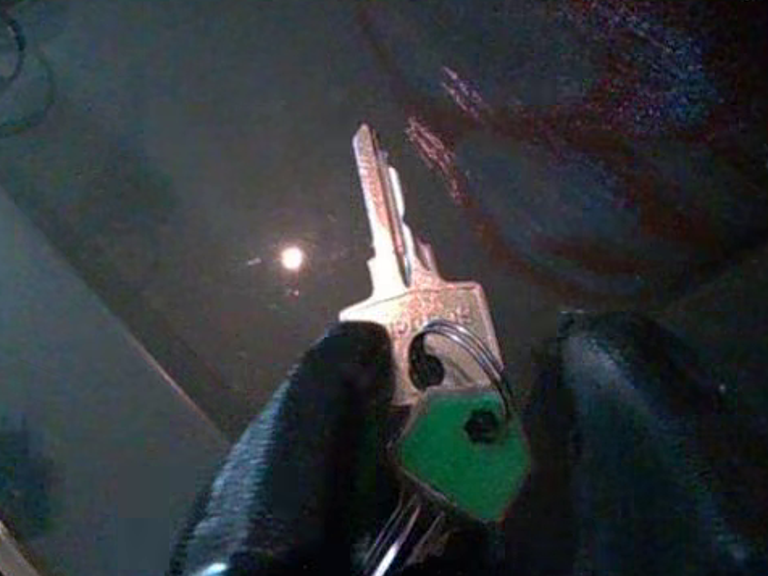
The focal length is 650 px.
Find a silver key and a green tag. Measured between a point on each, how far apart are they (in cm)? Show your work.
Silver key: pixel (412, 297), depth ≈ 11.0 cm
Green tag: pixel (457, 447), depth ≈ 9.8 cm
Gap in the image plane ≈ 2.3 cm
Depth gap = 11.0 − 9.8 = 1.2 cm
Total distance = √(gap in the image plane² + depth gap²) = √(2.3² + 1.2²) = 2.6 cm
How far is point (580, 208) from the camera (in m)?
0.121
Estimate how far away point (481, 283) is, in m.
0.114
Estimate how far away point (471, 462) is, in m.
0.097
